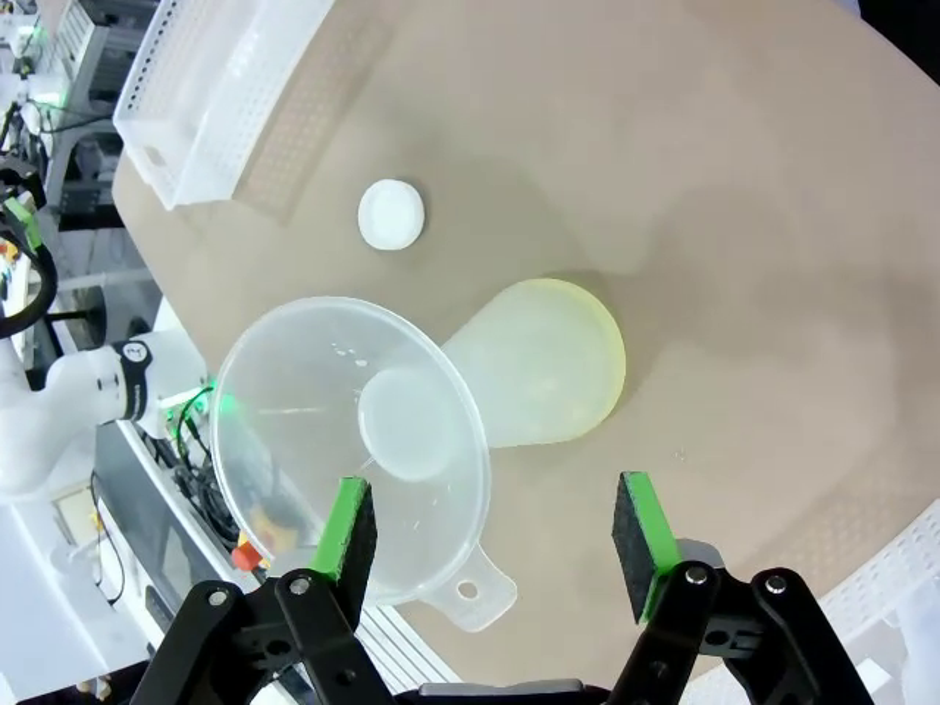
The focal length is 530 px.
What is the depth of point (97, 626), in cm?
83.9
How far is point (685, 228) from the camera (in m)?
0.29
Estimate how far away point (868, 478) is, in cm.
25.5
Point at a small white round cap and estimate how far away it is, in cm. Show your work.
Location: (389, 206)
Endpoints: (391, 179), (391, 250)
Span in the image = 250 - 179 = 71 px
True span ~ 5.3 cm
Distance = focal length * true span / span in the image = 530 * 5.3 / 71 = 39.6 cm
